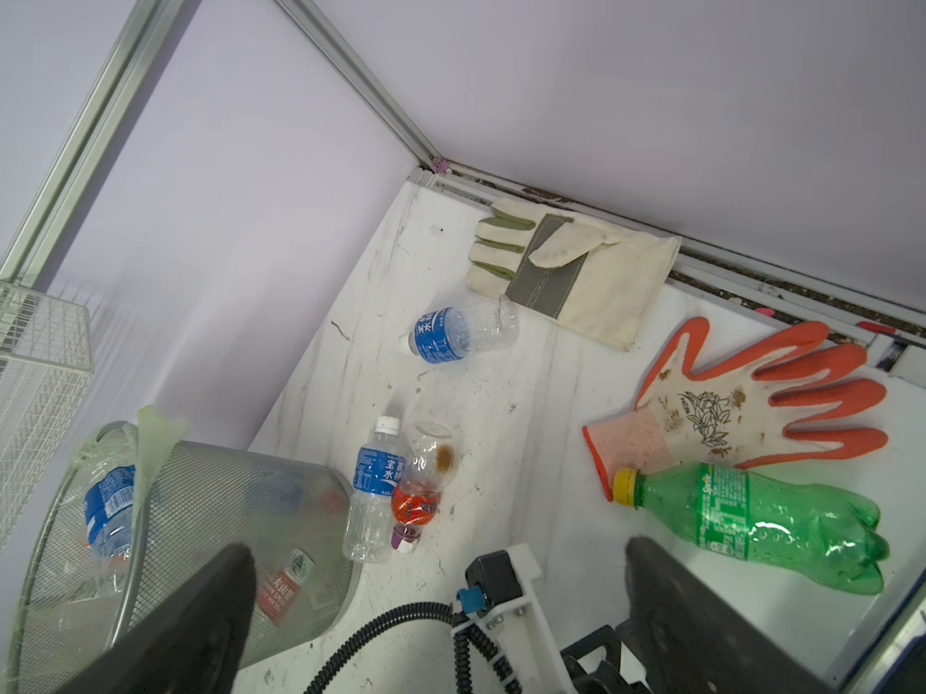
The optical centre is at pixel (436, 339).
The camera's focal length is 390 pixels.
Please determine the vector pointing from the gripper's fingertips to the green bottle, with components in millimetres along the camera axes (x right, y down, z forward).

(224, 71, 188)

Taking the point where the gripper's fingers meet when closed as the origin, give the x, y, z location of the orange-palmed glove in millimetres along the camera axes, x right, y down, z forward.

(249, 14, 240)

